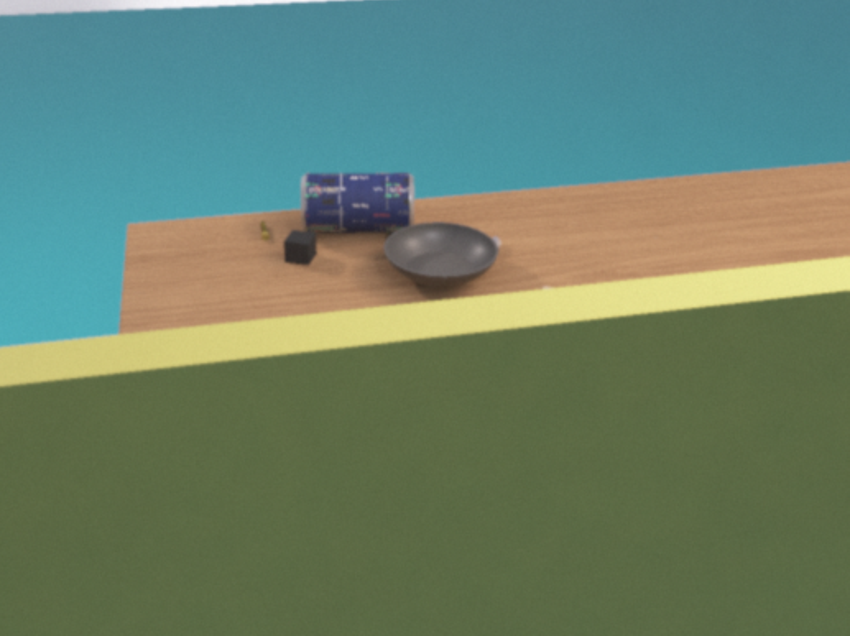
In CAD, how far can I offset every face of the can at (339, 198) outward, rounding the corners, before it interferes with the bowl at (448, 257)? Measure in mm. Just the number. 17
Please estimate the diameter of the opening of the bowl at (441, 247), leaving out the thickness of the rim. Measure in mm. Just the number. 110
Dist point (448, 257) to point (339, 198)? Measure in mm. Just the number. 133
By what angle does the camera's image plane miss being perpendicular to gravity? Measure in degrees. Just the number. 57
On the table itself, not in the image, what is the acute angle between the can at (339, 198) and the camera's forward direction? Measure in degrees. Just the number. 86
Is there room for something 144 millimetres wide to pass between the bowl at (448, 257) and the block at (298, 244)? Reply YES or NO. NO
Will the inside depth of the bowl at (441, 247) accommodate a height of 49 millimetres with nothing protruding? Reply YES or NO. NO
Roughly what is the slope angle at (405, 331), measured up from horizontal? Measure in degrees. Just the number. 1
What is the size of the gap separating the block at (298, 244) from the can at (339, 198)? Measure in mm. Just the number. 21
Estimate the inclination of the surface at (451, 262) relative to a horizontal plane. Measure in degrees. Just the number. 1
